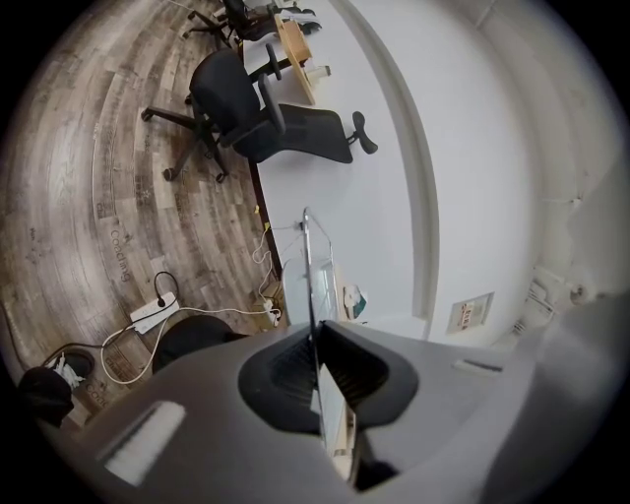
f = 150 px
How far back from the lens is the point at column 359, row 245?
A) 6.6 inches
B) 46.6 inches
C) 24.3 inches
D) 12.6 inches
B)
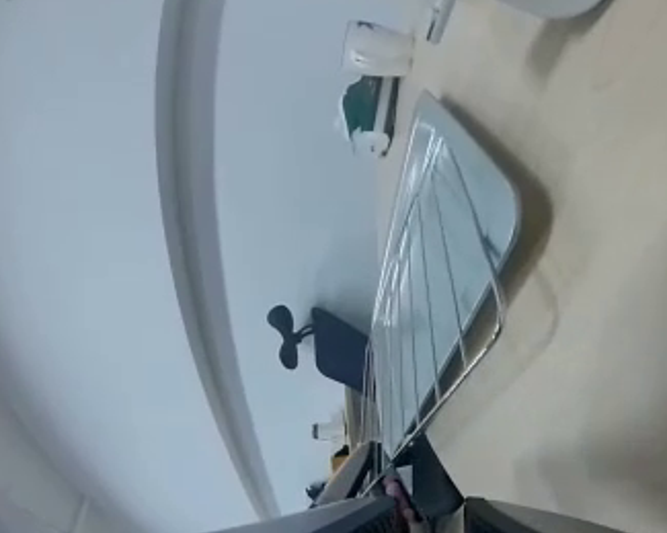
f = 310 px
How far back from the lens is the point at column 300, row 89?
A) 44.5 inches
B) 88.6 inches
A)
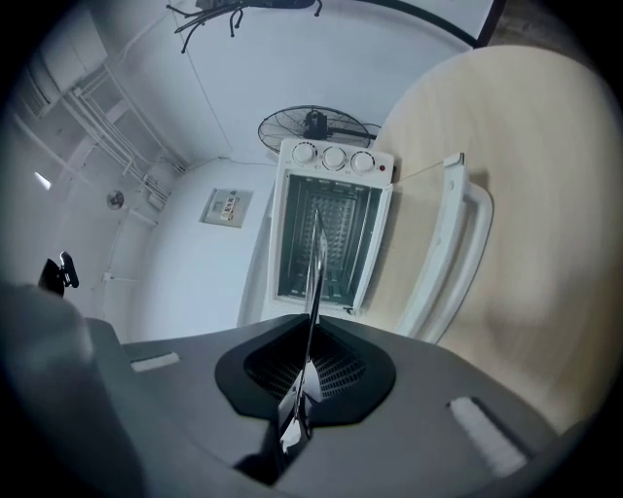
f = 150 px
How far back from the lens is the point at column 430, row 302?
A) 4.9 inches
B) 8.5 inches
A)
